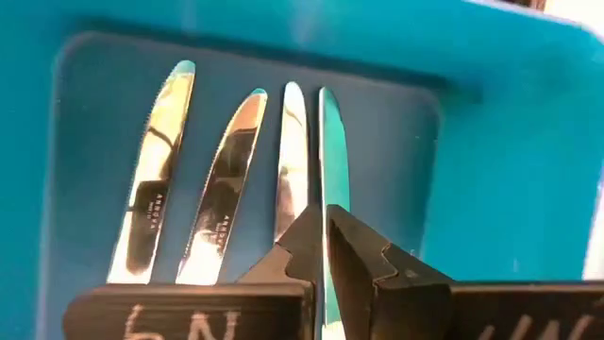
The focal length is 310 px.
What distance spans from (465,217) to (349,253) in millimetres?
87

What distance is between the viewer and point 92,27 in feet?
0.388

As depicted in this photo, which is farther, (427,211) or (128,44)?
(427,211)

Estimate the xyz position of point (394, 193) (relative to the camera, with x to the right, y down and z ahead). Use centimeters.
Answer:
(4.7, 1.3, 15.2)

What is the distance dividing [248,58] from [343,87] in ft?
0.145

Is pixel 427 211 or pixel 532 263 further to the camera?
pixel 427 211

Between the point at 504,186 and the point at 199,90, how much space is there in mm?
132

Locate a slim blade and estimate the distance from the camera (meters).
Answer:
(332,152), 0.142 meters

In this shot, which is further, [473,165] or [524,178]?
[473,165]

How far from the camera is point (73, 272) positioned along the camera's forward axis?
126 mm

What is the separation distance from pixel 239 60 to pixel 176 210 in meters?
0.070

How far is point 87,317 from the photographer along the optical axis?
0.033 m

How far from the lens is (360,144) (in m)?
0.146

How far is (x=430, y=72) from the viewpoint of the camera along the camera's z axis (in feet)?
0.446

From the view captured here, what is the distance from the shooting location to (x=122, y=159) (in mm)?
126

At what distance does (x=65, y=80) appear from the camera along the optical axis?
4.72 inches

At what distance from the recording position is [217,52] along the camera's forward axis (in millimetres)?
130

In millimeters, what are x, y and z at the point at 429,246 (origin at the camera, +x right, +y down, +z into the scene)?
(66, 40, 155)
